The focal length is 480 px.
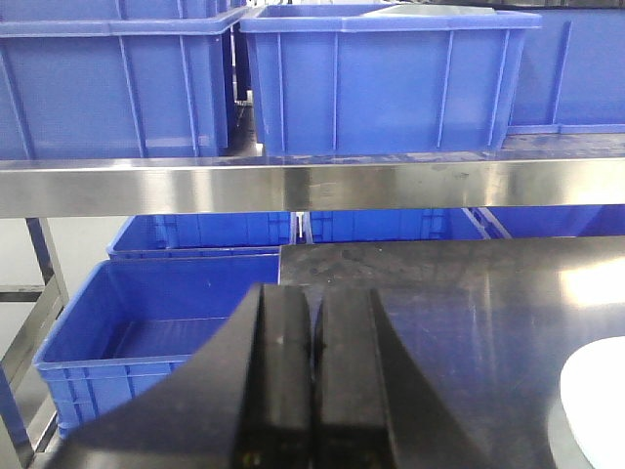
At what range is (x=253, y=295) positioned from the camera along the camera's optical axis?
10.9 cm

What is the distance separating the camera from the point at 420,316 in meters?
0.468

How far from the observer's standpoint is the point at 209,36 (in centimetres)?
55.3

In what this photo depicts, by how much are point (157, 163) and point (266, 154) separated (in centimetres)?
13.4

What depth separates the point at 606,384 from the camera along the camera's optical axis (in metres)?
0.384

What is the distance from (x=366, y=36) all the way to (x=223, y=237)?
88.2cm

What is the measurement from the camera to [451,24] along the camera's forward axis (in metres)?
0.555

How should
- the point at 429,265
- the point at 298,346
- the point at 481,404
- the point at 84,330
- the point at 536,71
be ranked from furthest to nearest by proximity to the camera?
1. the point at 84,330
2. the point at 536,71
3. the point at 429,265
4. the point at 481,404
5. the point at 298,346

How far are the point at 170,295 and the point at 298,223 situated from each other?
1.118 ft

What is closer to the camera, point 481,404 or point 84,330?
point 481,404

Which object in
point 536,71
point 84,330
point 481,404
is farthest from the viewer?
point 84,330

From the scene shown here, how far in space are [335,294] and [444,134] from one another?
0.557 metres

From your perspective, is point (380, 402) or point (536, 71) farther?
point (536, 71)

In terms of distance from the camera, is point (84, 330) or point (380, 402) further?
point (84, 330)

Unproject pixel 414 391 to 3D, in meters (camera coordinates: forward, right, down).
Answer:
(0.078, 0.018, 0.029)

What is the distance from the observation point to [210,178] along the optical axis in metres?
0.566

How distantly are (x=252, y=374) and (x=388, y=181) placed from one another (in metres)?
0.509

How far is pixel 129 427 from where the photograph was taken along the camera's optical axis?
6.1 centimetres

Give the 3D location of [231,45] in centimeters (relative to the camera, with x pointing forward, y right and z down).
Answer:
(71.8, -10.1, -24.8)

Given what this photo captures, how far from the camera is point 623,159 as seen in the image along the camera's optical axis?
56.6 cm

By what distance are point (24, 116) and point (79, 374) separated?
42.5cm

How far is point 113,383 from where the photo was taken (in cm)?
79.1

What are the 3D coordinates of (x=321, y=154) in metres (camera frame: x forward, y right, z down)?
(0.626, 0.028, -0.075)
